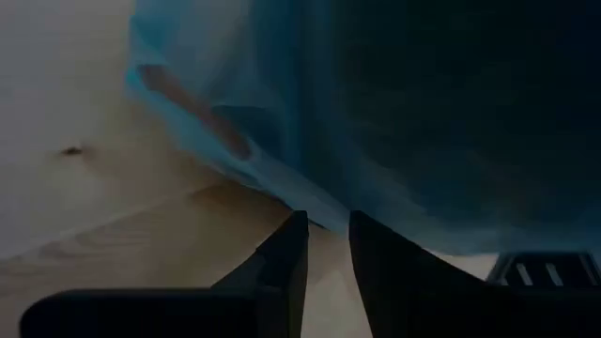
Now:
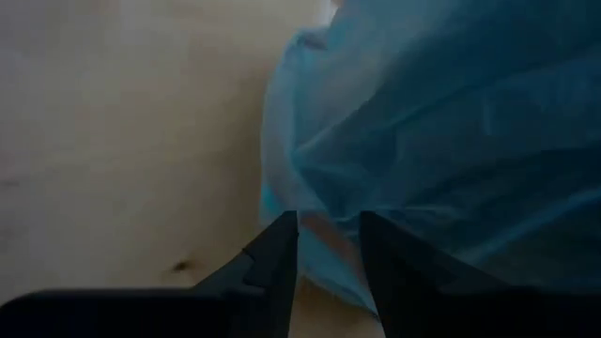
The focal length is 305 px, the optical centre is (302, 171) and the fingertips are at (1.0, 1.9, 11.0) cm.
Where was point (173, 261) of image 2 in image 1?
[61, 147]
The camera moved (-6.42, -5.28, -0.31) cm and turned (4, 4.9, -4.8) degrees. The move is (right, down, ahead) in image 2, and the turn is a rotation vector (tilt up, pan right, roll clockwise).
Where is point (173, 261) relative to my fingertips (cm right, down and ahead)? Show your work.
In image 1: (61, 147)
Lens distortion: small
Corrected for the turn = (61, 147) rotated by (-4, -4.9, 4.8) degrees = (19, 145)
Parallax in x = 19 - 173 = -154 px
Pixels from centre = 19 - 302 = -283 px
Depth = (focal length * move right - pixels from centre * move ahead) / parallax = (305 * (-6.42) - (-283) * (-0.31)) / (-154) = (-1958.1 - 87.73) / (-154) = -2045.83 / (-154) = 13.3 cm
Right of the camera = (x - centre x) * depth / focal length = (173 - 302) * 13.3 / 305 = -5.6 cm
Down from the camera = (y - centre y) * depth / focal length = (261 - 171) * 13.3 / 305 = 3.9 cm
Offset = (right, down, depth) - fingertips = (-5.6, 3.9, 13.3) - (1.0, 1.9, 11.0) = (-6.6, 2.0, 2.3) cm
If I closed now, would that point be between the fingertips? no
